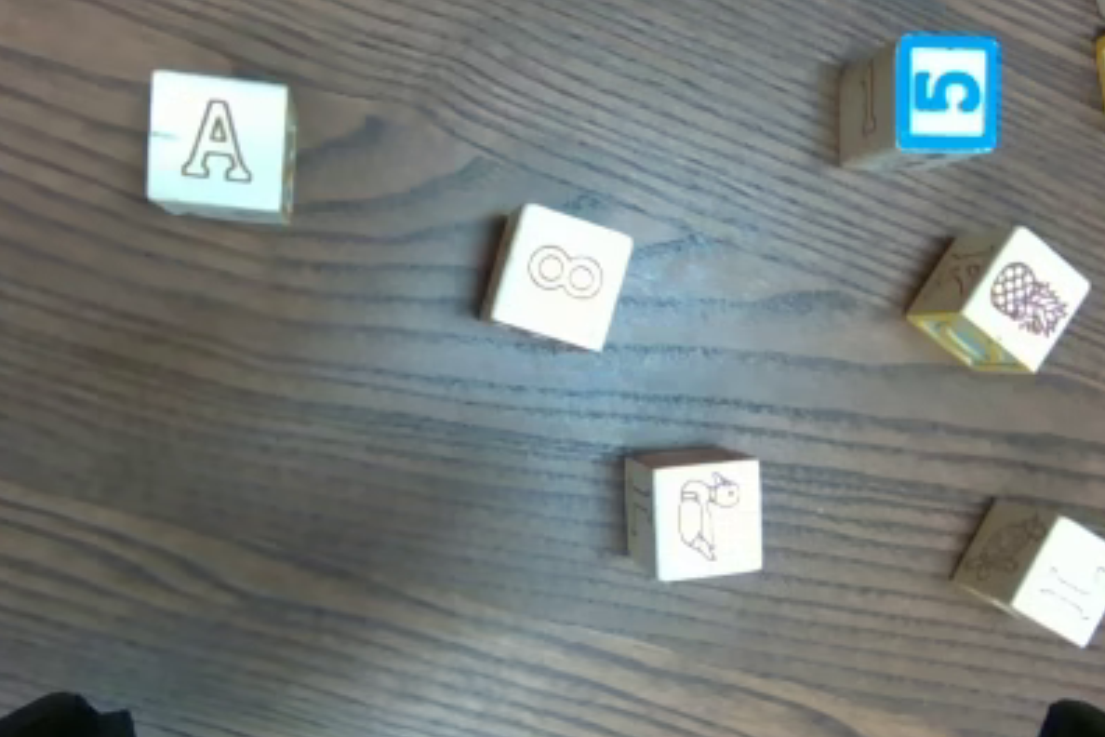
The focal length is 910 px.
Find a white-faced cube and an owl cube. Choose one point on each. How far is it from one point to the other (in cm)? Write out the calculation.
White-faced cube: pixel (224, 118), depth ≈ 20.8 cm
Owl cube: pixel (1005, 291), depth ≈ 25.0 cm
Gap across the image ≈ 20.4 cm
Depth gap = 25.0 - 20.8 = 4.2 cm
Straight-line distance = sqrt(gap across the image^2 + depth gap^2) = sqrt(20.4^2 + 4.2^2) = 20.8 cm
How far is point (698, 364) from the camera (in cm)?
26.7
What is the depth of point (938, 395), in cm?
28.2
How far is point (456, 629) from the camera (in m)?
0.261
